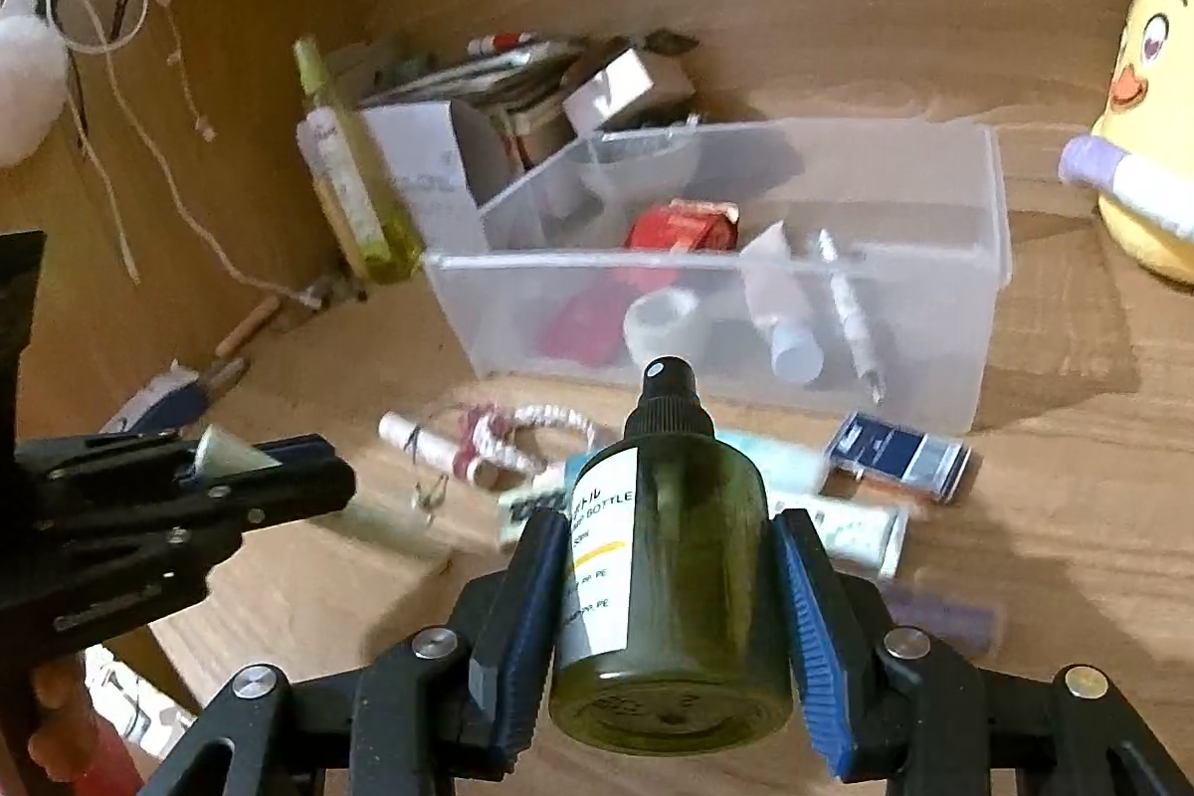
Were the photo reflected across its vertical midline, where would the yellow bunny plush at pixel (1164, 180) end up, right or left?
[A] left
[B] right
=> [A] left
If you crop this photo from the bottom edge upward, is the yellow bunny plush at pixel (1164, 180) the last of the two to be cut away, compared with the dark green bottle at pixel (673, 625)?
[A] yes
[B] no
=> [A] yes
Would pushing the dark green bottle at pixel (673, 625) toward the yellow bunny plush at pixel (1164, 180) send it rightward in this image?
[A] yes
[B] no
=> [A] yes
